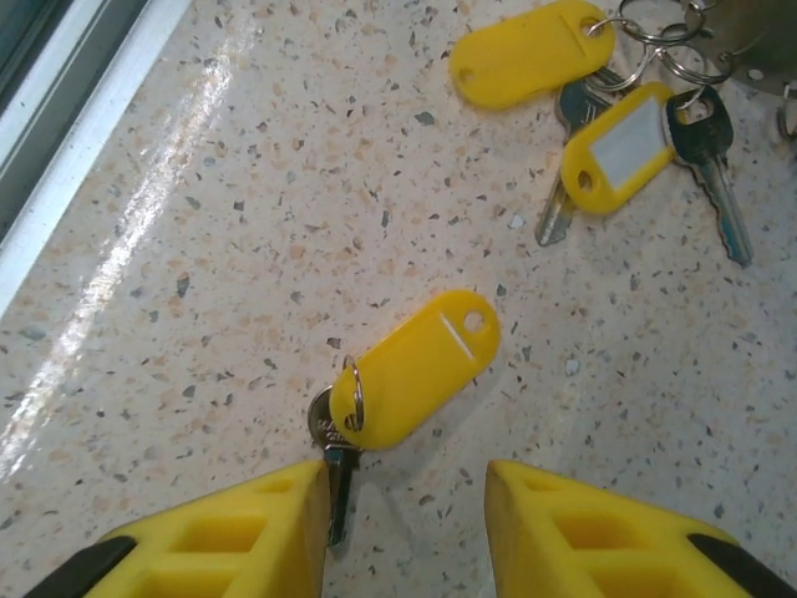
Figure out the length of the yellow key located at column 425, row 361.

Best guess, 0.049 m.

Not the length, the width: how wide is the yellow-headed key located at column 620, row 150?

roughly 0.022 m

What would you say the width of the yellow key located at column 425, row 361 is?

That'd be about 0.022 m.

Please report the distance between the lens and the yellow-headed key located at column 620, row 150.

It's about 0.131 m away.

